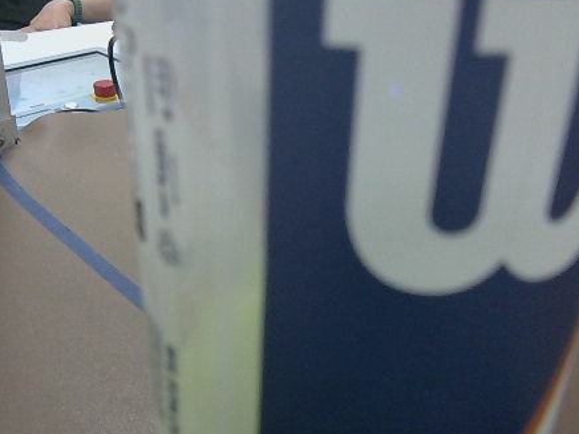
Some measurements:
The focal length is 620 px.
- Looking at this photo, what's the depth of the surface at (x=429, y=132)?
- 11.8cm
- What's the z-distance of the surface at (x=339, y=206) from the camera?
- 12.3cm
- What's the depth to the surface at (x=421, y=73)?
- 11.3cm
